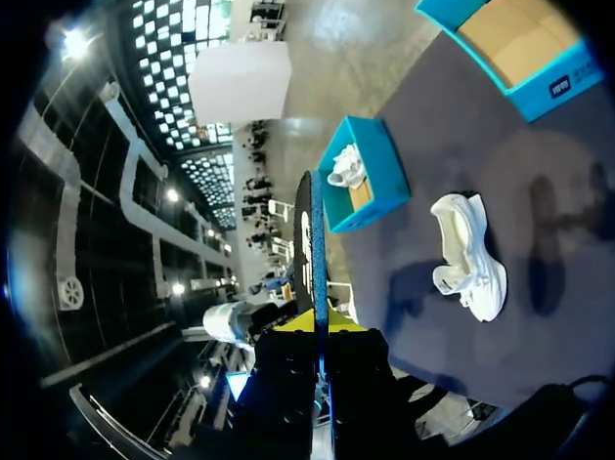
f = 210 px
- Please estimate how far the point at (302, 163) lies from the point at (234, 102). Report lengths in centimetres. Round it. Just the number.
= 300
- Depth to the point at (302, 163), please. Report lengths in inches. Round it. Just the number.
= 168
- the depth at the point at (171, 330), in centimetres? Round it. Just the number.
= 499
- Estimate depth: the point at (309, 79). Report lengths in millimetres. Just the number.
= 3238
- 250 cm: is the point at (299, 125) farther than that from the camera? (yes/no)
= Yes.
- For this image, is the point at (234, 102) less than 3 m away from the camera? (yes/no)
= No.
